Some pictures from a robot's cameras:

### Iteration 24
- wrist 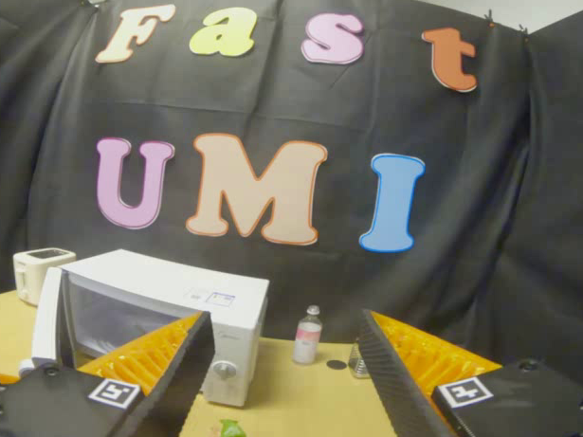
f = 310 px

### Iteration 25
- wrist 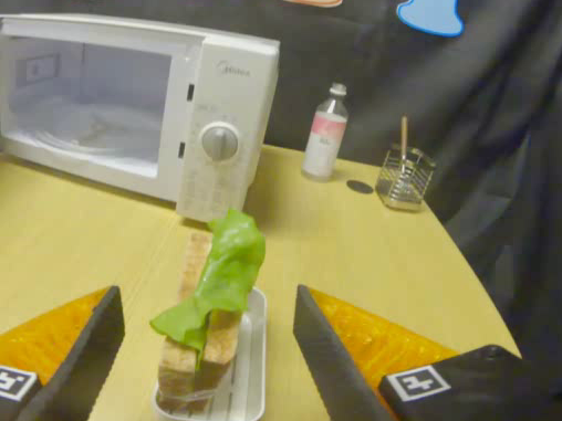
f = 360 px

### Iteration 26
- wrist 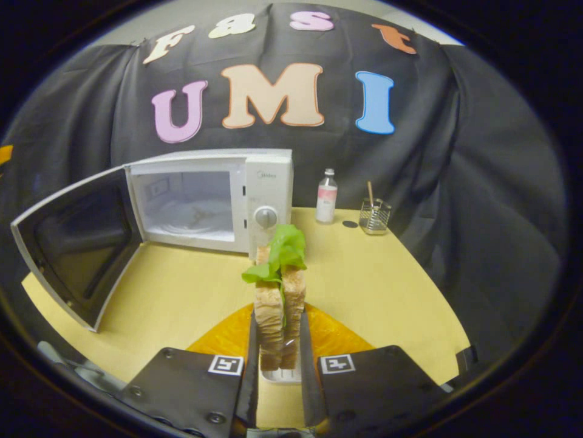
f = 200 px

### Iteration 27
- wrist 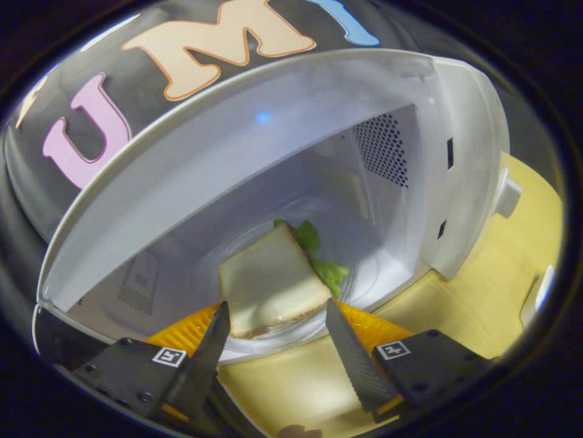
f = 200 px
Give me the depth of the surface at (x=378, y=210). Approximately 17.1 cm
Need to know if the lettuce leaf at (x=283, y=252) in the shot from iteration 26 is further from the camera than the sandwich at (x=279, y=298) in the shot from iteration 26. Yes
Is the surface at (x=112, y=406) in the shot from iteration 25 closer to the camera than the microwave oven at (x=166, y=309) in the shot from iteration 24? Yes
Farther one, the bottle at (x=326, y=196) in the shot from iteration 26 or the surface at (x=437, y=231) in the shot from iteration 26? The surface at (x=437, y=231) in the shot from iteration 26
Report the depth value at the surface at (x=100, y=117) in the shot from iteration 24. Approximately 77.8 cm
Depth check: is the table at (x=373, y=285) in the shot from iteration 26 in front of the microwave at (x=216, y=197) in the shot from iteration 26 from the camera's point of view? Yes
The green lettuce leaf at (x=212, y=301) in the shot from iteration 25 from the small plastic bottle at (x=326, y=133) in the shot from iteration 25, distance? Approximately 48.6 cm
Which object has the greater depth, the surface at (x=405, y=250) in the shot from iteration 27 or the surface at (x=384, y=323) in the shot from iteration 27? The surface at (x=405, y=250) in the shot from iteration 27
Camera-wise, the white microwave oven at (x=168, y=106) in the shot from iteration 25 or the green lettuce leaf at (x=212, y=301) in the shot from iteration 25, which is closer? The green lettuce leaf
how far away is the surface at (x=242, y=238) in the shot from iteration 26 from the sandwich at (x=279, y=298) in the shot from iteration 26 Approximately 32.9 cm
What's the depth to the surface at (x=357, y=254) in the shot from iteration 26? Approximately 47.8 cm
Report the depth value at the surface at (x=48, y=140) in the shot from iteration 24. Approximately 77.7 cm
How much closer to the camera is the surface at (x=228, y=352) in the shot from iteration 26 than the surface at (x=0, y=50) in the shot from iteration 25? 24.0 cm
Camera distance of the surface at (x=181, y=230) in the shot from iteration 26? Approximately 42.5 cm
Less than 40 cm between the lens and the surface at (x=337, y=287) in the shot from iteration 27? Yes
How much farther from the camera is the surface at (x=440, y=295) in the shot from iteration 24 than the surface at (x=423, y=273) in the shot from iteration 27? 63.9 cm
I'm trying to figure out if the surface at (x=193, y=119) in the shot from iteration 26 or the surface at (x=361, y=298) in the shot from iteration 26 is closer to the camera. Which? The surface at (x=361, y=298) in the shot from iteration 26
